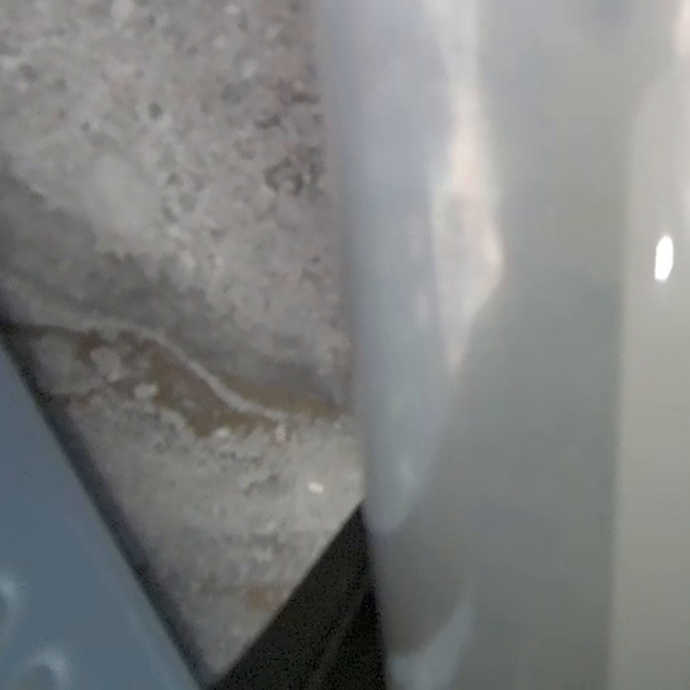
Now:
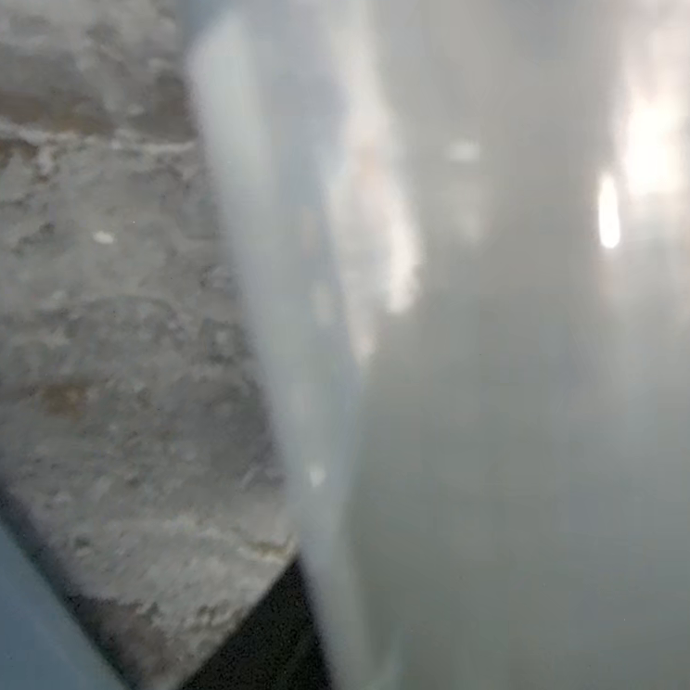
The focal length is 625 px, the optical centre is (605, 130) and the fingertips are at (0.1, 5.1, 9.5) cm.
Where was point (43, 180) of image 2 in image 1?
[276, 445]
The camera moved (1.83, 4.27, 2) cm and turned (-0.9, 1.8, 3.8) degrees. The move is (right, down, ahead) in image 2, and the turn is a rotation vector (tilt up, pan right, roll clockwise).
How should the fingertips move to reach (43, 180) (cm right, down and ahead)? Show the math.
Same point in image 1: (276, 445)
Lens distortion: small
Corrected for the turn = (276, 445) rotated by (0.9, -1.8, -3.8) degrees = (275, 460)
Disparity in y = 460 - 180 = 280 px
Pixels from centre = 460 - 130 = 330 px
Depth = (focal length * move down - pixels from centre * move ahead) / disparity = (625 * 4.27 - 330 * 2) / 280 = (2668.75 - 660) / 280 = 2008.75 / 280 = 7.2 cm
Right of the camera = (x - centre x) * depth / focal length = (43 - 605) * 7.2 / 625 = -6.5 cm
Down from the camera = (y - centre y) * depth / focal length = (180 - 130) * 7.2 / 625 = 0.6 cm
Offset = (right, down, depth) - fingertips = (-6.5, 0.6, 7.2) - (0.1, 5.1, 9.5) = (-6.6, -4.5, -2.3) cm
Between the fingers? no
